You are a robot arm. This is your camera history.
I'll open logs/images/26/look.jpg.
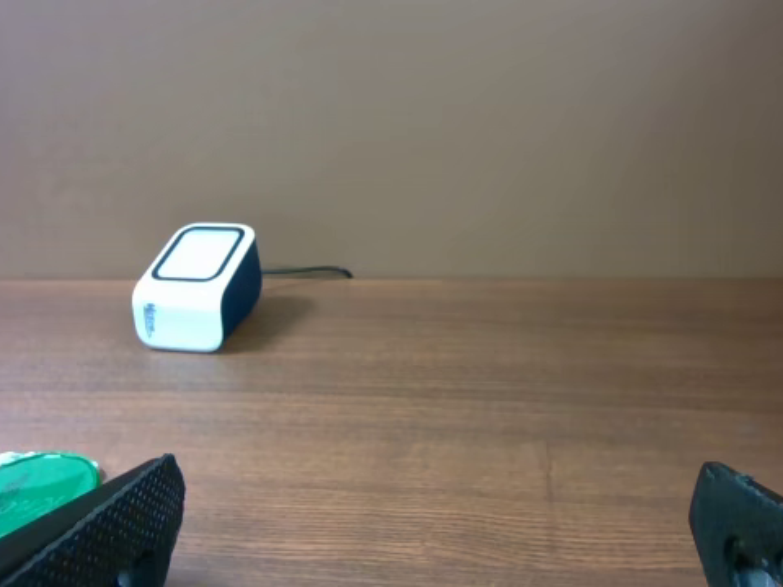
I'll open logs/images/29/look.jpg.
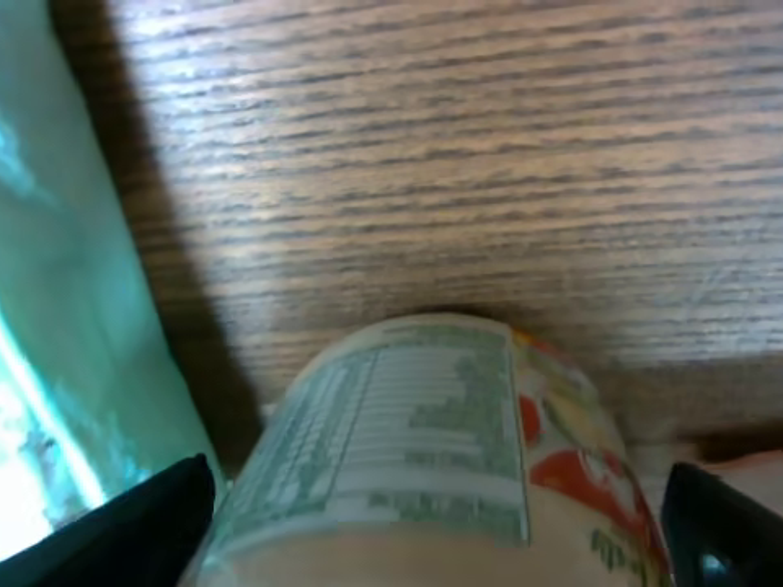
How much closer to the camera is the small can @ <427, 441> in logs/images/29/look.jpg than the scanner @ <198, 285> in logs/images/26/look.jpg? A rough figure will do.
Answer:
42 centimeters.
